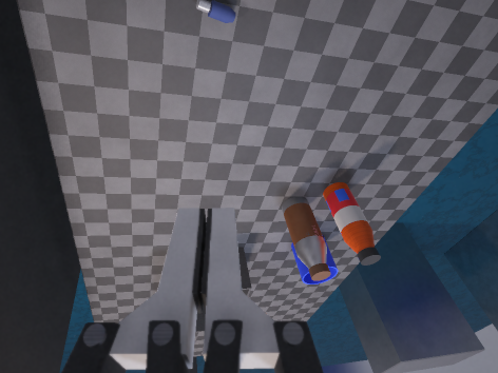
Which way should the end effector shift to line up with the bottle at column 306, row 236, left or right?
right
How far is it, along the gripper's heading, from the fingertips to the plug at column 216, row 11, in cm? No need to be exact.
roughly 26 centimeters
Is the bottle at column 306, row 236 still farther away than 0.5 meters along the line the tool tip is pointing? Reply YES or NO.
NO
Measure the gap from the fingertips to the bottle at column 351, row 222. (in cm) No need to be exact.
roughly 43 centimeters
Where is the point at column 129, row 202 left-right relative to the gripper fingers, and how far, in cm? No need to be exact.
left: 16 centimeters
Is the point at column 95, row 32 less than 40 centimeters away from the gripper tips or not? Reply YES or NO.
YES
